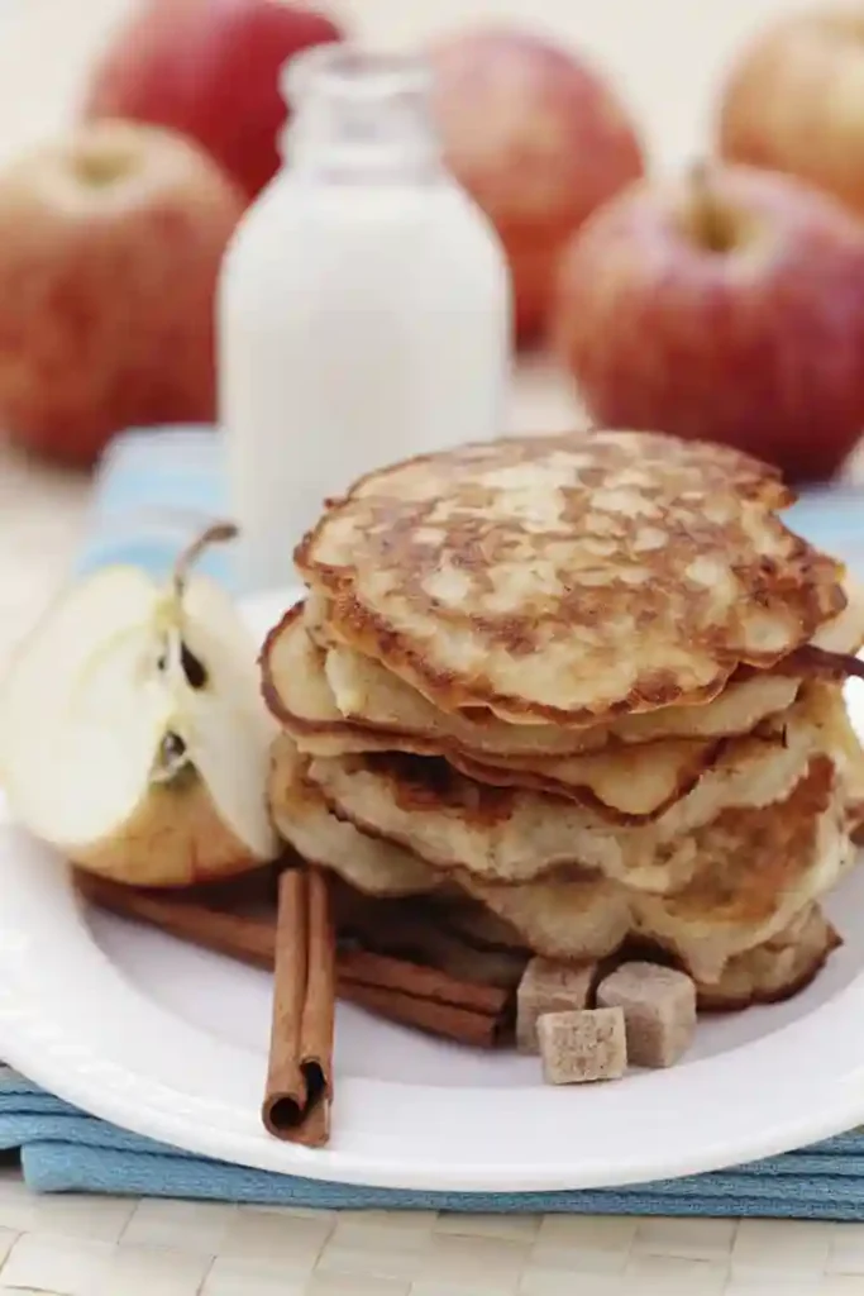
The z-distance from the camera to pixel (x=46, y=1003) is 51.4 cm.
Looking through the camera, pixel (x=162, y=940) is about 54.9 cm away.
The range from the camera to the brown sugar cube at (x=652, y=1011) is 50.8 cm.
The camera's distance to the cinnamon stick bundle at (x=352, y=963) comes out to 53.2 cm.
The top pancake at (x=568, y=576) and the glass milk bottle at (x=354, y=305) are 19.8 cm apart.
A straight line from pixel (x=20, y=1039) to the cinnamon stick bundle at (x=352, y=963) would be 6.1 cm long.
